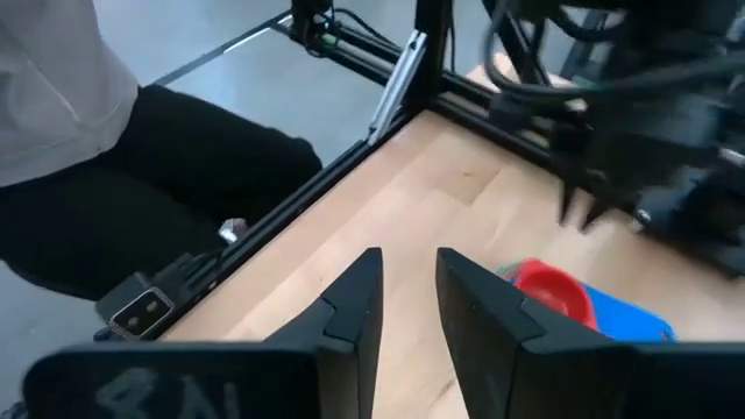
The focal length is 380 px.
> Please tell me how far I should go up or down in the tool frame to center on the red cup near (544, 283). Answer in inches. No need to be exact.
The gripper's vertical error to the red cup near (544, 283), expressed in its own frame, is 5 inches down.
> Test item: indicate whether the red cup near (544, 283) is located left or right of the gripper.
For alignment with the red cup near (544, 283), the direction of travel is right.
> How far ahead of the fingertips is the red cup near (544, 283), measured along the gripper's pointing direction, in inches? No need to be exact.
The approach depth from the fingertips to the red cup near (544, 283) is about 7 inches.
